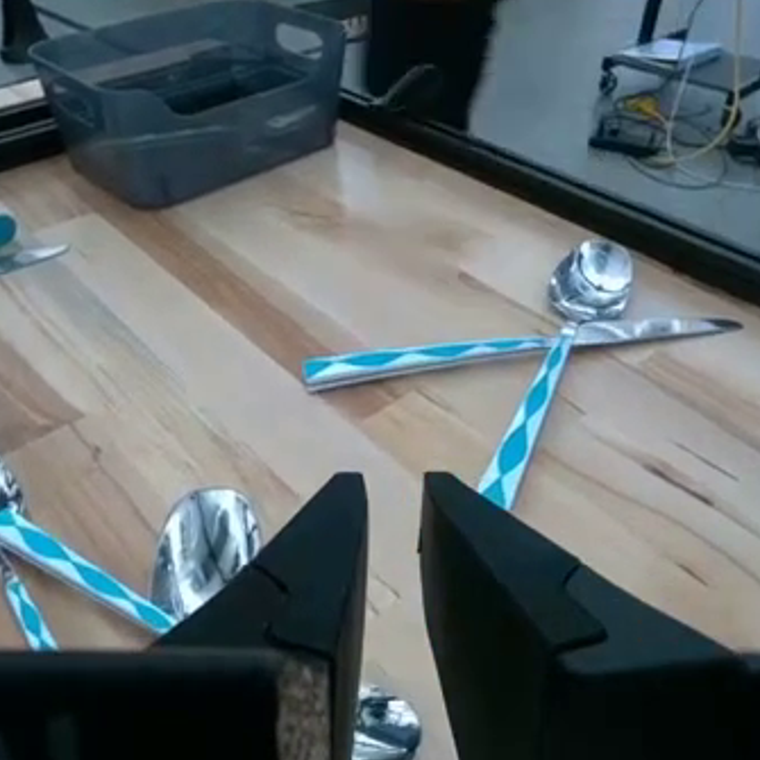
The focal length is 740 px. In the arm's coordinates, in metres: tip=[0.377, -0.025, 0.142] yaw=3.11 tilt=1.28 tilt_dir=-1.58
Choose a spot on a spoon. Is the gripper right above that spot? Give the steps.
Spoon: pixel (590, 284)
Where the gripper would land: below the image
Error right in the image ≈ 0.119 m
Error up in the image ≈ 0.259 m
Image right, in the arm's axes = (cos(yaw), sin(yaw)) = (cos(3.11), sin(3.11)) = (-1.000, 0.032)
Image up, in the arm's axes = (-sin(yaw), cos(yaw)) = (-0.032, -1.000)
Move = error right * image right + error up * image up = 0.119 * (-1.000, 0.032) + 0.259 * (-0.032, -1.000) = (-0.127, -0.255) m
Target = tip + move = (0.377, -0.025) + (-0.127, -0.255) = (0.250, -0.280) m
Distance to move = sqrt((-0.127)^2 + (-0.255)^2) = 0.285 m
Lined up (within 0.02 m)? 0.285 >= 0.02, so no
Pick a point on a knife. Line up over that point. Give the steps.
Knife: pixel (343, 370)
Where the gripper would land: below the image
Error right in the image ≈ -0.011 m
Error up in the image ≈ 0.199 m
Image right, in the arm's axes = (cos(yaw), sin(yaw)) = (cos(3.11), sin(3.11)) = (-1.000, 0.032)
Image up, in the arm's axes = (-sin(yaw), cos(yaw)) = (-0.032, -1.000)
Move = error right * image right + error up * image up = -0.011 * (-1.000, 0.032) + 0.199 * (-0.032, -1.000) = (0.005, -0.199) m
Target = tip + move = (0.377, -0.025) + (0.005, -0.199) = (0.382, -0.224) m
Distance to move = sqrt(0.005^2 + (-0.199)^2) = 0.199 m
Lined up already (within 0.02 m)? 0.199 >= 0.02, so no
